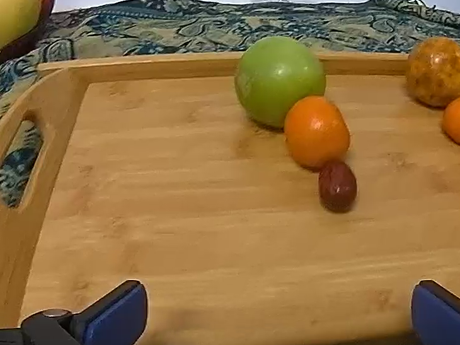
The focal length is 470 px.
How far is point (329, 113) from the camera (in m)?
0.269
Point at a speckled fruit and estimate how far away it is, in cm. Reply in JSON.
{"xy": [440, 72], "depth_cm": 33.0}
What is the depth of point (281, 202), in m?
0.264
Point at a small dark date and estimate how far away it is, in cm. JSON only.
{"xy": [337, 186], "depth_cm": 25.2}
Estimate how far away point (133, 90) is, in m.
0.350
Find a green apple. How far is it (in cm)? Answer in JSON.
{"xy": [279, 82], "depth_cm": 28.6}
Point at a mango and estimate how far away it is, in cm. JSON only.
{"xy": [6, 5], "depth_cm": 37.9}
